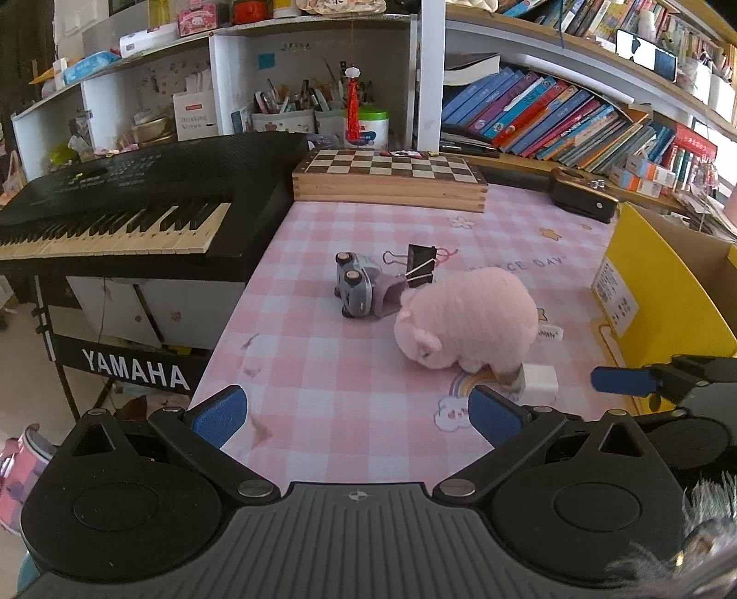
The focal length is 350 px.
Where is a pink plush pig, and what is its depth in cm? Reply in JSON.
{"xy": [467, 317], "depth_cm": 22.6}
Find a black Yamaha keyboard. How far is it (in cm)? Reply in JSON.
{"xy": [125, 202], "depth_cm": 46.8}
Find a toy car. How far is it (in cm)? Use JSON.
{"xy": [357, 289], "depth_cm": 28.5}
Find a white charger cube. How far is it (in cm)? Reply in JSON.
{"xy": [539, 384], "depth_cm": 21.9}
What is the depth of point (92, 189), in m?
0.514
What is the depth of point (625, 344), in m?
0.262
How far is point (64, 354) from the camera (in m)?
0.767
